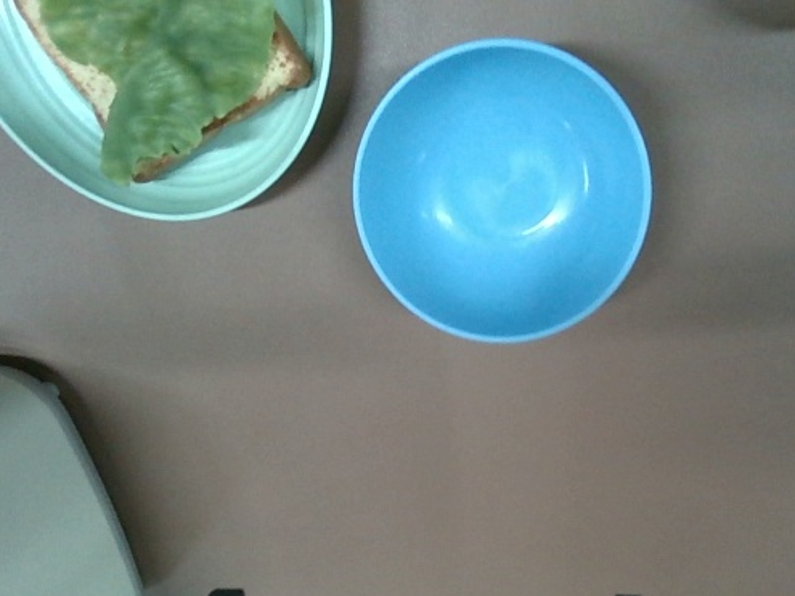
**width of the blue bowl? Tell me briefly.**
About 0.134 m across.

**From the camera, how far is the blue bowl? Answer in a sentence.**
The depth is 0.318 m.

